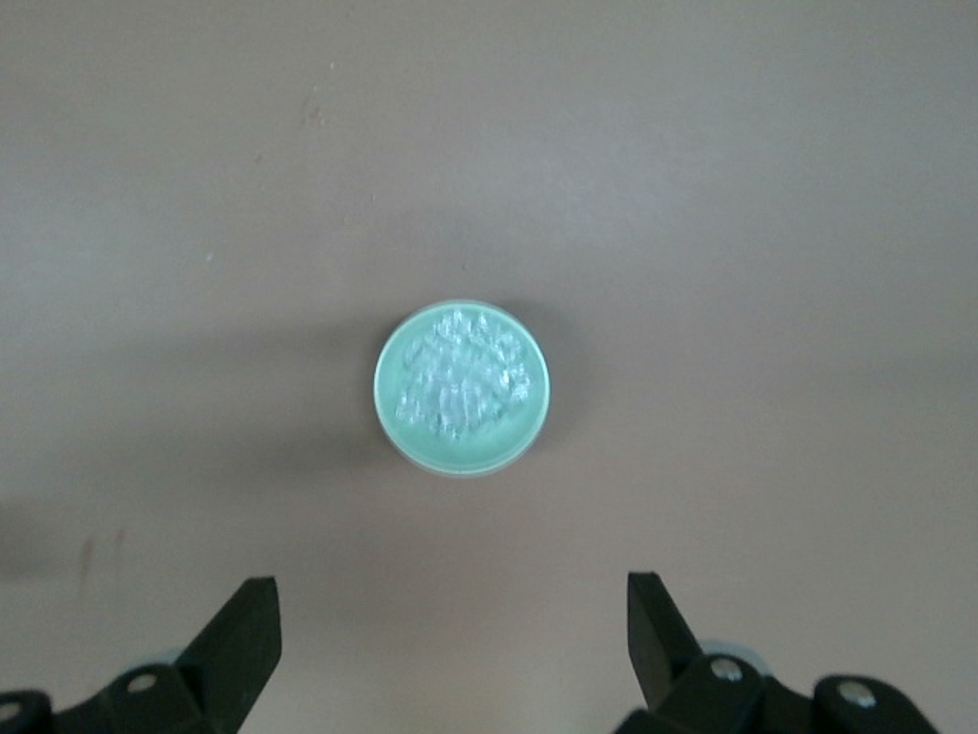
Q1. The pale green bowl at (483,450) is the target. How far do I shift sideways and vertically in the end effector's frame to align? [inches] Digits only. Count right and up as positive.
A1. (0.3, -1.7)

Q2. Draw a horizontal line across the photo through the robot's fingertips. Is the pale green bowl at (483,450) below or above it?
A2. above

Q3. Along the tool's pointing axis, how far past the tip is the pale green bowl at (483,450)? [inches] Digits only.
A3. 12.4

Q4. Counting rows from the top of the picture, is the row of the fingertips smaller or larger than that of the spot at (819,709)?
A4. smaller

